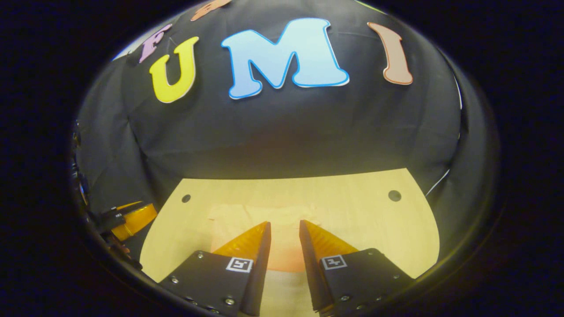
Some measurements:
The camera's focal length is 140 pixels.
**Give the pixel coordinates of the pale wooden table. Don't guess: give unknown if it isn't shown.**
(352, 220)

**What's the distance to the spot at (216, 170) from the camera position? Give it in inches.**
Its depth is about 22.0 in.

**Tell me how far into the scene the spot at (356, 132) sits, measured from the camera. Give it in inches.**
Maybe 14.8 in.

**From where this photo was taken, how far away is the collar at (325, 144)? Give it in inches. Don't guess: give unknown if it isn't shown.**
unknown

